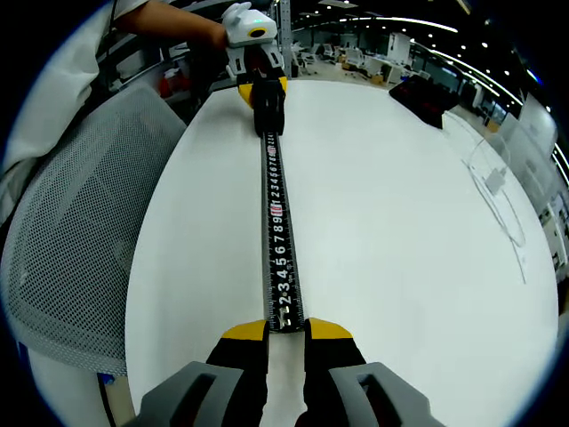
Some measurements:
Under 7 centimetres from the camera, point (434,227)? No.
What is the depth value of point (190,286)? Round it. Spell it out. Fourteen centimetres.
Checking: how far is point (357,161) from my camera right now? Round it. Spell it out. Twenty-two centimetres.
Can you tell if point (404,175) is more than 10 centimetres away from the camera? Yes.
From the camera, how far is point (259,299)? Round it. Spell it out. Fourteen centimetres.
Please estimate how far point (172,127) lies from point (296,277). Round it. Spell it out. Thirty-seven centimetres.
